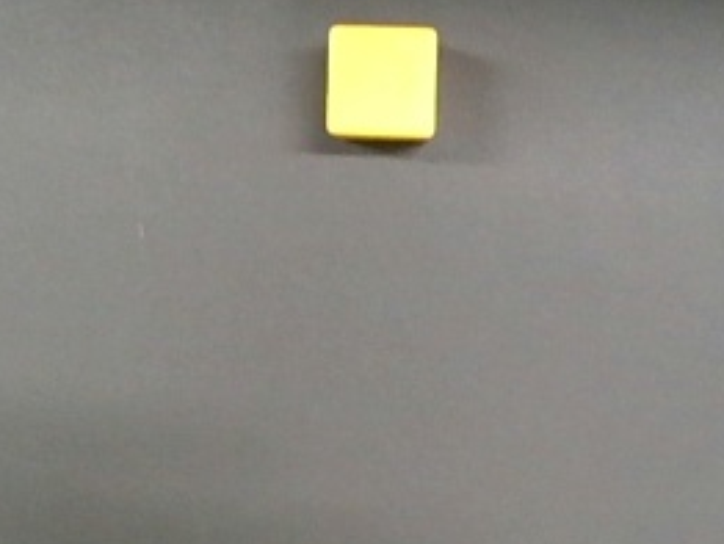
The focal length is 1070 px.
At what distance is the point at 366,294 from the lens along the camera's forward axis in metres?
0.549

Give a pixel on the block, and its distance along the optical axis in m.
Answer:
(382, 84), 0.499 m

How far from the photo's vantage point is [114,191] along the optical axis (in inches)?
21.68

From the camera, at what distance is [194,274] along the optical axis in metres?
0.552

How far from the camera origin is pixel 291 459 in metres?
0.558

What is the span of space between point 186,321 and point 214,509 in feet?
0.329

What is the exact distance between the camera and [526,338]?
0.548 metres

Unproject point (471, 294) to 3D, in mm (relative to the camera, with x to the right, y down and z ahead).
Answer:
(56, 12, 547)

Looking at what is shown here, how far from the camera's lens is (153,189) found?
0.550m

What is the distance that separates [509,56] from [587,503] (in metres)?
0.234

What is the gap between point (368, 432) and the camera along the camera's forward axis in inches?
21.85

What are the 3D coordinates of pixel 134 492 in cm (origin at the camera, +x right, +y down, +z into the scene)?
(-11.9, 11.6, 56.3)

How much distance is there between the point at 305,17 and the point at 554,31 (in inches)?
4.91

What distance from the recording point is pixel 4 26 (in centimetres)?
54.6

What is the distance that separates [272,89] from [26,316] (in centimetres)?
17.3
